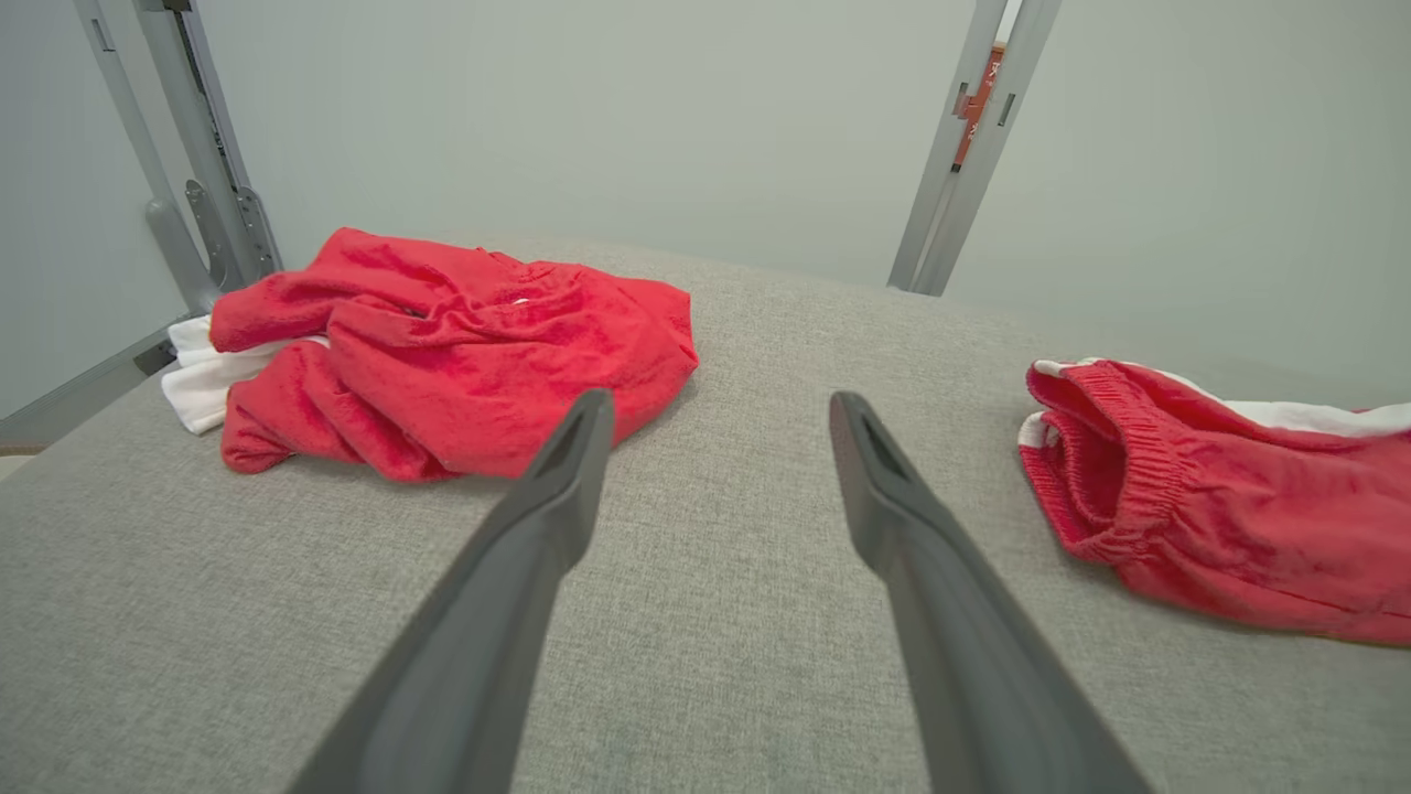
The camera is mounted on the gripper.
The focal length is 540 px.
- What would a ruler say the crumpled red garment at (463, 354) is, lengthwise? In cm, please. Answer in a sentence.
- The estimate for the length of the crumpled red garment at (463, 354) is 26.7 centimetres.
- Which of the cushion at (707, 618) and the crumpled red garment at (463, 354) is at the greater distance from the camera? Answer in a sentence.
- From the camera's viewpoint, the farther of the cushion at (707, 618) and the crumpled red garment at (463, 354) is the crumpled red garment.
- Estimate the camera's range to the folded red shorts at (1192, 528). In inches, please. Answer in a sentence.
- The camera is separated from the folded red shorts at (1192, 528) by 7.6 inches.
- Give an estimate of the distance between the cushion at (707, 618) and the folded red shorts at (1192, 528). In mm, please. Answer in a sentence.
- As the crow flies, the cushion at (707, 618) to the folded red shorts at (1192, 528) is 184 millimetres.
